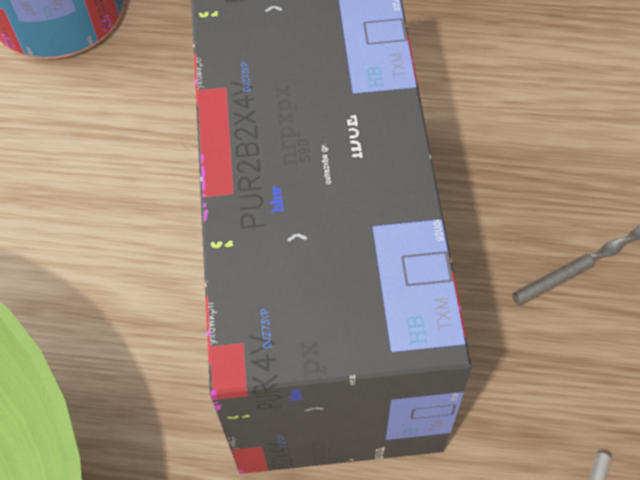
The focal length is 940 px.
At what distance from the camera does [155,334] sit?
306 mm

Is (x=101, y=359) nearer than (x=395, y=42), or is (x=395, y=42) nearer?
(x=395, y=42)

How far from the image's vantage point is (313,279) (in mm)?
232

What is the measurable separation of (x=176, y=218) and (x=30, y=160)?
6.0 centimetres

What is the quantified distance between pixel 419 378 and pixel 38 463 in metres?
0.109

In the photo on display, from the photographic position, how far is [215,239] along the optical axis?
23.8cm

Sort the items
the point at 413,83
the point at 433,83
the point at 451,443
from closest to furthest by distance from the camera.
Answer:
1. the point at 413,83
2. the point at 451,443
3. the point at 433,83

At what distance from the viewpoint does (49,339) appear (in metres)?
0.306

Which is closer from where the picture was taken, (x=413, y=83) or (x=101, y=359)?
(x=413, y=83)

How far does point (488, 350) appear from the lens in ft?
0.986

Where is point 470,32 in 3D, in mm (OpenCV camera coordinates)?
(58, -81, 364)

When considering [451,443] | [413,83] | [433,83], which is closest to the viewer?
[413,83]

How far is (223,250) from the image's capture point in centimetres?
23.7

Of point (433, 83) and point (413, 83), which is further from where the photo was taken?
point (433, 83)

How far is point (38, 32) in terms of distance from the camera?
0.344m

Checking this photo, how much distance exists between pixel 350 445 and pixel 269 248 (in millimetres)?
68

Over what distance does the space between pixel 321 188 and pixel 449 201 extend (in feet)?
0.308

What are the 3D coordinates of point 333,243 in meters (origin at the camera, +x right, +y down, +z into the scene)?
(0.003, 0.001, 0.237)

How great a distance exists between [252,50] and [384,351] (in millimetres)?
99

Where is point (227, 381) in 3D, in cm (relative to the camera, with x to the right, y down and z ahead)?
(-2.2, 3.3, 22.0)

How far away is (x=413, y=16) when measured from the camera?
368 mm

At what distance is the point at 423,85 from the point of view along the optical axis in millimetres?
352

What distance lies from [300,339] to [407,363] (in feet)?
0.086
